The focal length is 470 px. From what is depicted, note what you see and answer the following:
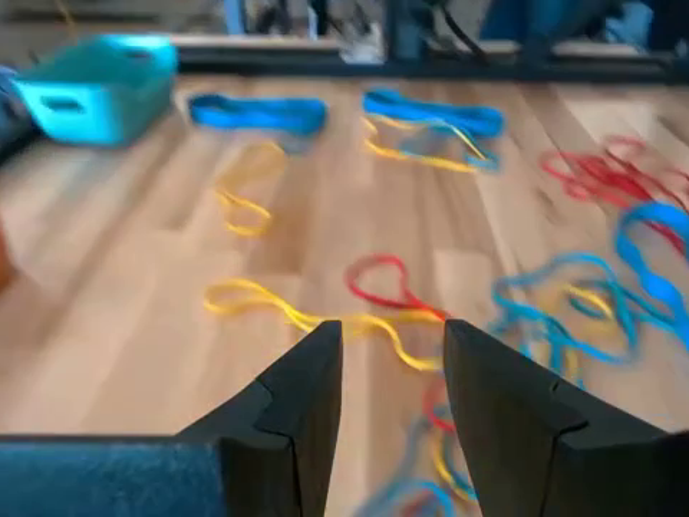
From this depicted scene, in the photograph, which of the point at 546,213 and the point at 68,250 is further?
the point at 546,213

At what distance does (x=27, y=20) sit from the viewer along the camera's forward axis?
4.027 meters

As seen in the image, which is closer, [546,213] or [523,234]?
[523,234]

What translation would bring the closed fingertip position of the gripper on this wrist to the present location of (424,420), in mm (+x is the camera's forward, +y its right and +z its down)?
(110, 25, 57)

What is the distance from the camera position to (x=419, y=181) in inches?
15.39

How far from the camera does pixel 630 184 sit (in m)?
0.386

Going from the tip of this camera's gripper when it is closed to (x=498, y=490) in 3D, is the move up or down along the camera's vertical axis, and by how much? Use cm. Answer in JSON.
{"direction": "down", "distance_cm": 1.8}

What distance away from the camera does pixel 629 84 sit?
1.877ft

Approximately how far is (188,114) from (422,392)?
40.4 centimetres

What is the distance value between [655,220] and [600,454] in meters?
0.362

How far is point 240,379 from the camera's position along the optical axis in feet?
0.780

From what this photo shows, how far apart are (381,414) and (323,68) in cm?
48.1

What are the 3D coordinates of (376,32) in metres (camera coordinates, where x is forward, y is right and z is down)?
(0.653, 0.046, -0.318)

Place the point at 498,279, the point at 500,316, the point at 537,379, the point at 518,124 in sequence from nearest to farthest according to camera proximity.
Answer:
the point at 537,379 → the point at 500,316 → the point at 498,279 → the point at 518,124

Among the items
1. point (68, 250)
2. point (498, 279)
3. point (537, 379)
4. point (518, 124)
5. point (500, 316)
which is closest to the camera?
point (537, 379)

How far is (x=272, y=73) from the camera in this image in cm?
59.1

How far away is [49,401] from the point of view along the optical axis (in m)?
0.229

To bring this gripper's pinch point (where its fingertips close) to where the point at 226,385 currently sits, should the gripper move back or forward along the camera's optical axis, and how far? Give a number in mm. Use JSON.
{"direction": "forward", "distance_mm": 126}

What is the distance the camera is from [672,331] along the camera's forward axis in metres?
0.258

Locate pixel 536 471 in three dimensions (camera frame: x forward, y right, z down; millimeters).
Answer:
(64, 27, 30)

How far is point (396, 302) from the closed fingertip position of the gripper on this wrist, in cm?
17.0

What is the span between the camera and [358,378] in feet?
0.780

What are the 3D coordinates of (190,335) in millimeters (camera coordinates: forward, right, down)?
(261, -86, 43)

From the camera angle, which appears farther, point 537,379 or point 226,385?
point 226,385

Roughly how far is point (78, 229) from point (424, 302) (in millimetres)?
253

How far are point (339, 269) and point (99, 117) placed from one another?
0.274 metres

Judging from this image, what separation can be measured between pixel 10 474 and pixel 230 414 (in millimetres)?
29
